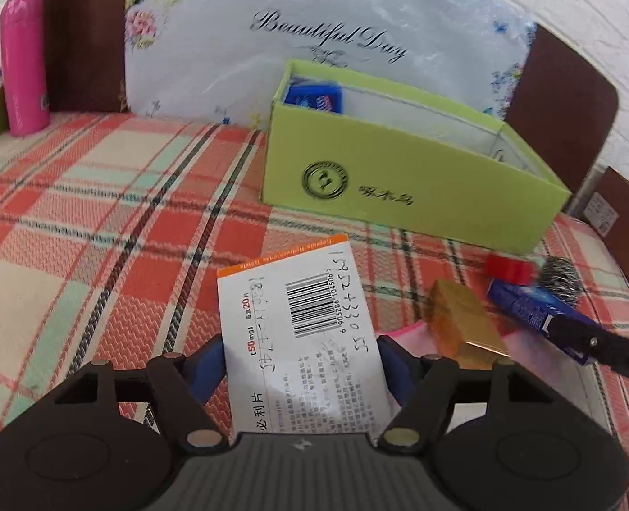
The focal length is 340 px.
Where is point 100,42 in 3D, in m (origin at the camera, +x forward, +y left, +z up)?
(0.290, 0.263, 0.268)

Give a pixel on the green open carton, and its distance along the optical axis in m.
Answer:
(397, 179), 0.248 m

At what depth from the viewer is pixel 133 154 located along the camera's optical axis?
0.931ft

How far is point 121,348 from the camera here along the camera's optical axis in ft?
0.517

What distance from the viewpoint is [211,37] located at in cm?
30.4

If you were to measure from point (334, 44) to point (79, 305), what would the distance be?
34.4 cm

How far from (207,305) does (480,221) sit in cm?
23.5

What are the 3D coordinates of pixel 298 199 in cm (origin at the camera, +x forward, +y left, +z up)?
(26.3, 1.3, 4.4)

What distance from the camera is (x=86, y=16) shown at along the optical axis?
26.3cm

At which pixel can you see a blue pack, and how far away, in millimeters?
[314,96], 291 millimeters

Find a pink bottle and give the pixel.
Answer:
(22, 61)

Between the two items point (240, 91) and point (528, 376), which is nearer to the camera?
point (528, 376)

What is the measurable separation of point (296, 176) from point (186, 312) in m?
0.128

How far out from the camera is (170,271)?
202 mm

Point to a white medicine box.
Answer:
(302, 328)

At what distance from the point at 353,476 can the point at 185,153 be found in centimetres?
31.4

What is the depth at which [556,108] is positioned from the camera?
339mm

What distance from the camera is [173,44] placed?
0.306 meters

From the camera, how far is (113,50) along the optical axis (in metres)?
0.301

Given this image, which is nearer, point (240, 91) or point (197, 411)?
point (197, 411)

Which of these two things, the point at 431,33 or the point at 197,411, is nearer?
the point at 197,411
